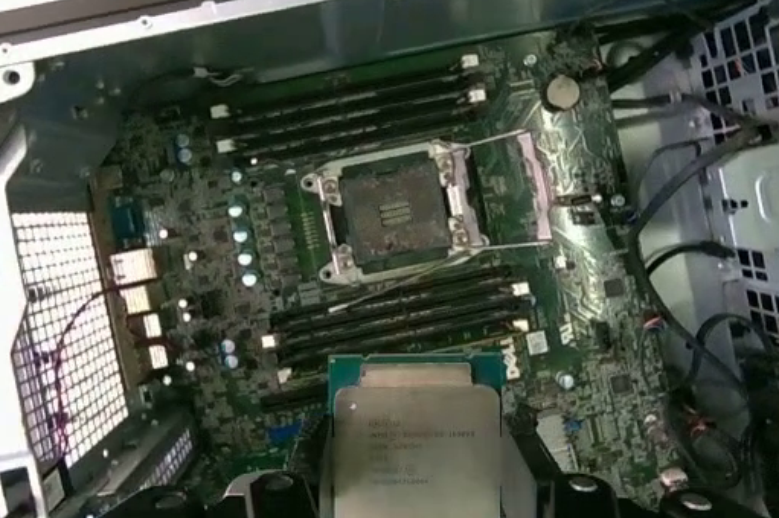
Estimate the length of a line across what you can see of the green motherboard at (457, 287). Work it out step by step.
Physical size: about 27.9 cm
Endpoints: (165, 329), (622, 264)
Apparent size = sqrt((622 - 165)^2 + (329 - 264)^2) = 462 px
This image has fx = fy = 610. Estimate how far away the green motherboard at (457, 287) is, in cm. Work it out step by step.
Depth = focal length * physical size / apparent size = 610 * 27.9 / 462 = 36.8 cm
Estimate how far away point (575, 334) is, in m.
0.368
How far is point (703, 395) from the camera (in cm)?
36.4
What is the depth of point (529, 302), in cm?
35.0
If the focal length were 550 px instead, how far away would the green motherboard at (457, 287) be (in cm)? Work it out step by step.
Depth = focal length * physical size / apparent size = 550 * 27.9 / 462 = 33.2 cm
